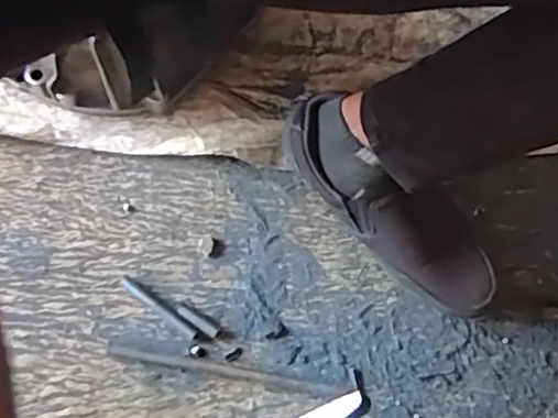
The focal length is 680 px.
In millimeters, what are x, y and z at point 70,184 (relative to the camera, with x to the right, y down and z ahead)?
(-213, -25, 703)

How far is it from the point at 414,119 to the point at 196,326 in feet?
0.909

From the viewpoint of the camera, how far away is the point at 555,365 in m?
0.645

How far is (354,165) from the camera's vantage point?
2.041 ft

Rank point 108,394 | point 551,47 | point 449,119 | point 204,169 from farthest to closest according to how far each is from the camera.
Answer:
point 204,169 → point 108,394 → point 449,119 → point 551,47

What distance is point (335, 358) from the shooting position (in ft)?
2.110

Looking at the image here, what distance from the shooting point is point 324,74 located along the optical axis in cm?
74.8

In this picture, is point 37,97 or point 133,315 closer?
point 133,315

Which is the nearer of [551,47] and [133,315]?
[551,47]

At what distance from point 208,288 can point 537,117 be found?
1.121ft

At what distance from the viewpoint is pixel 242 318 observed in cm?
65.4

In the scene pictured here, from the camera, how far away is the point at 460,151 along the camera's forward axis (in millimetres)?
529

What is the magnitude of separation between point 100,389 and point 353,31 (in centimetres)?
46.3

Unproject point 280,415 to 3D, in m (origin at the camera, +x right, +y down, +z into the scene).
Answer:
(0.001, 0.188, 0.624)

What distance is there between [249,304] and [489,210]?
0.262m

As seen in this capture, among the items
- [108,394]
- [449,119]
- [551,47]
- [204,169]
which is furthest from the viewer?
[204,169]

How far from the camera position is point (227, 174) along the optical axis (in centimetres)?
70.7

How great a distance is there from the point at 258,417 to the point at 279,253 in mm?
157

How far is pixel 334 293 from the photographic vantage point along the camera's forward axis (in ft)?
2.186

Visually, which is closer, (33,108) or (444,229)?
(444,229)

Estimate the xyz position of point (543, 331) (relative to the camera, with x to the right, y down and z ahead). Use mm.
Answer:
(253, 118, 654)

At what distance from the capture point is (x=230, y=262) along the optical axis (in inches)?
26.59

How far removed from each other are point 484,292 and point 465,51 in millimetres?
225
